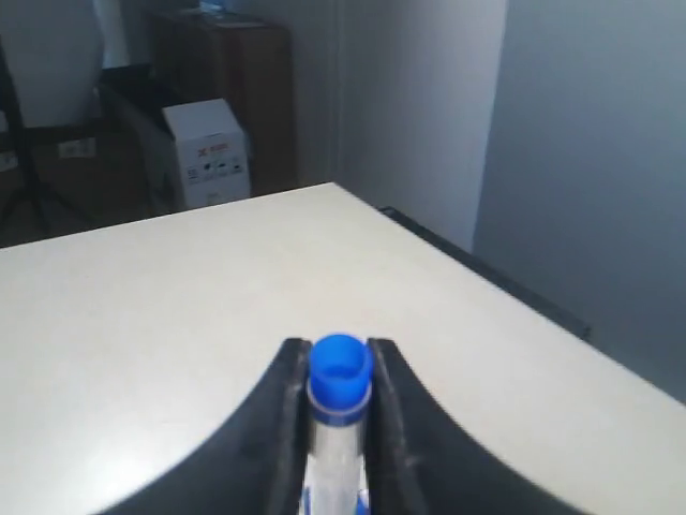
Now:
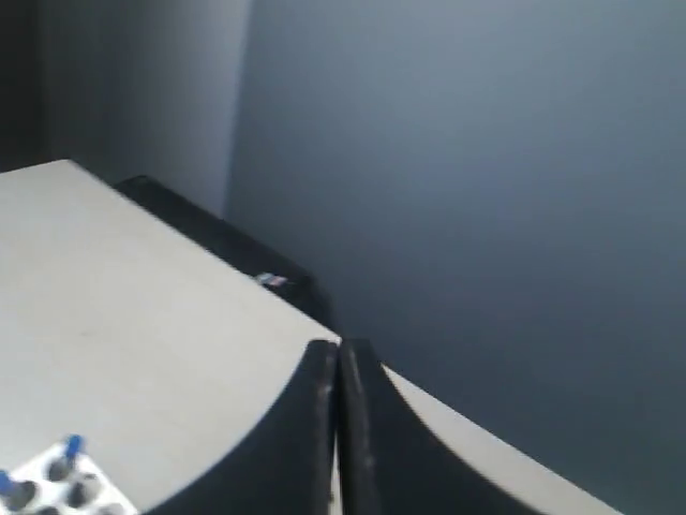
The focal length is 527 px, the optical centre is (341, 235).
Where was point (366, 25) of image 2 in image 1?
[671, 24]
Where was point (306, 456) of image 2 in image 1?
on the gripper
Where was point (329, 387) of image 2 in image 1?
on the gripper
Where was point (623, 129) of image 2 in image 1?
out of view
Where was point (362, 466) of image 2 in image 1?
on the gripper
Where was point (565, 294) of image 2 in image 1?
out of view
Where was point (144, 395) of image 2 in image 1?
hidden
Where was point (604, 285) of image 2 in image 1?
out of view
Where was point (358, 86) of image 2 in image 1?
[654, 97]
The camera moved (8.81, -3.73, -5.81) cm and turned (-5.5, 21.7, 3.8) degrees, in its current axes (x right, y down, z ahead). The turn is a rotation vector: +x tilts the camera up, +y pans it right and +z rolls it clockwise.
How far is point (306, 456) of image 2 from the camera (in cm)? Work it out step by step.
Same point in image 1: it moves with the camera, so can't triangulate
Depth ≈ 7.2 cm
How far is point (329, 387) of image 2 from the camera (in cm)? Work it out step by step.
Same point in image 1: it moves with the camera, so can't triangulate
Depth ≈ 9.3 cm
